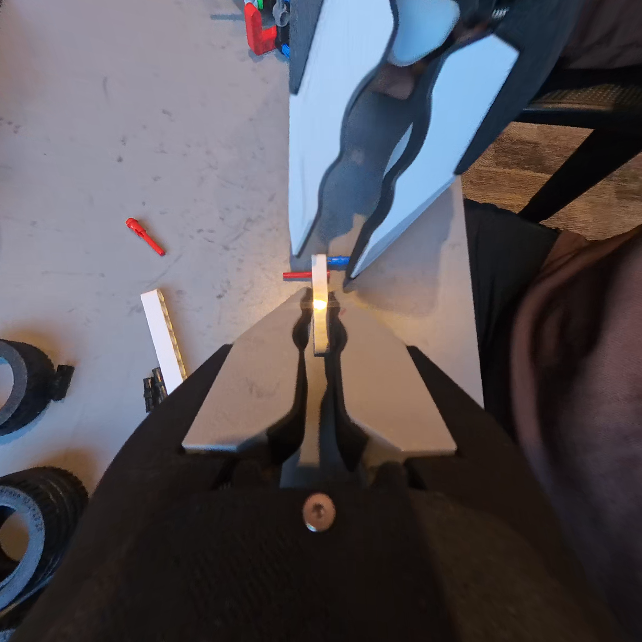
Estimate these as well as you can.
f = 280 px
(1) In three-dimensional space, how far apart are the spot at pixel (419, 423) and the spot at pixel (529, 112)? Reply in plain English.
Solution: Somewhere around 26.6cm.
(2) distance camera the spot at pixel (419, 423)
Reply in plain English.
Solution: The spot at pixel (419, 423) sits about 7.0cm away.
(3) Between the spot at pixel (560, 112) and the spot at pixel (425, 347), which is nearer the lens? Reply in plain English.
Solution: That's the spot at pixel (425, 347).
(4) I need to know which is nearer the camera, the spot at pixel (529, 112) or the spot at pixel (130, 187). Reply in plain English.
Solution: The nearer one is the spot at pixel (130, 187).
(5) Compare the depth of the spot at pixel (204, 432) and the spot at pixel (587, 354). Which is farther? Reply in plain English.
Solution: Farther: the spot at pixel (587, 354)
